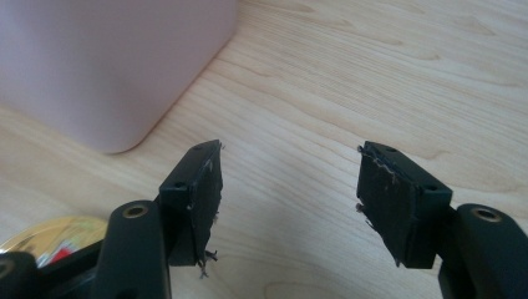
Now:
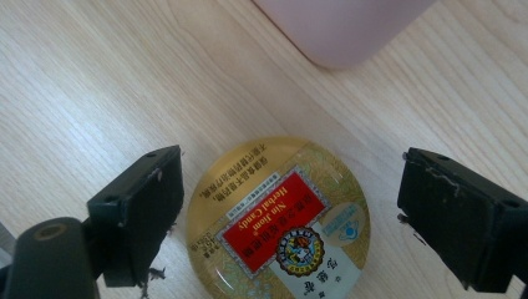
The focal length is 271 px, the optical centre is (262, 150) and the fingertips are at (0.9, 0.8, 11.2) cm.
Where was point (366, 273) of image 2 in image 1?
out of view
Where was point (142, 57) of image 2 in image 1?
out of view
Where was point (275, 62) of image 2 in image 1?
[71, 163]
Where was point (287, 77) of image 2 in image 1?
[83, 172]
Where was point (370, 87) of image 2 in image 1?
[159, 156]
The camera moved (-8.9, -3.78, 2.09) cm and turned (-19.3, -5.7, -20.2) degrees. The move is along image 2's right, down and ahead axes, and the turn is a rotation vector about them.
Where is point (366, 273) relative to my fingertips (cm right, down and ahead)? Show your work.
Same point in image 1: out of view, so can't triangulate
Depth ≈ 12.6 cm
Right of the camera = (x - centre x) × depth / focal length = (366 - 262) × 12.6 / 271 = 4.8 cm
Down from the camera = (y - centre y) × depth / focal length = (273 - 150) × 12.6 / 271 = 5.7 cm
From the fingertips = (right, down, depth) - fingertips = (4.8, 5.7, 12.6) - (0.9, 0.8, 11.2) = (3.9, 4.9, 1.4) cm
Would closing now pinch that exact spot? no
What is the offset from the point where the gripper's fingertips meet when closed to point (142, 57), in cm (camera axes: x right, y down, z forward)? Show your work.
Same point in image 1: out of view, so can't triangulate
Depth ≈ 12.8 cm
Right of the camera = (x - centre x) × depth / focal length = (142 - 262) × 12.8 / 271 = -5.7 cm
Down from the camera = (y - centre y) × depth / focal length = (57 - 150) × 12.8 / 271 = -4.4 cm
From the fingertips = (right, down, depth) - fingertips = (-5.7, -4.4, 12.8) - (0.9, 0.8, 11.2) = (-6.6, -5.2, 1.6) cm
Would closing now pinch that exact spot? no
